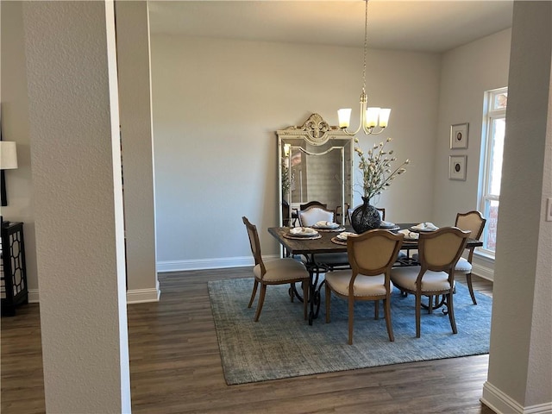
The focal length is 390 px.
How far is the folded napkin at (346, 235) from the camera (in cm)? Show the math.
Edges: (336, 237), (356, 235)
Real size ≈ 18.9 cm
Apparent size = √((356 - 336)² + (237 - 235)²) = 20 px
Distance = focal length × real size / apparent size = 390 × 18.9 / 20 = 368.5 cm
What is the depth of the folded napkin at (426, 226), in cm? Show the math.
Edges: (410, 227), (438, 227)
Real size ≈ 27.0 cm
Apparent size = 438 - 410 = 28 px
Distance = focal length × real size / apparent size = 390 × 27.0 / 28 = 376.1 cm
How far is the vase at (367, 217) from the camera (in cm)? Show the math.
Edges: (363, 196), (363, 232)
Real size ≈ 34.3 cm
Apparent size = 232 - 196 = 36 px
Distance = focal length × real size / apparent size = 390 × 34.3 / 36 = 371.6 cm
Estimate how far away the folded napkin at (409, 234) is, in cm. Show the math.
Edges: (397, 232), (419, 236)
Real size ≈ 19.6 cm
Apparent size = √((419 - 397)² + (236 - 232)²) = 22 px
Distance = focal length × real size / apparent size = 390 × 19.6 / 22 = 347.5 cm
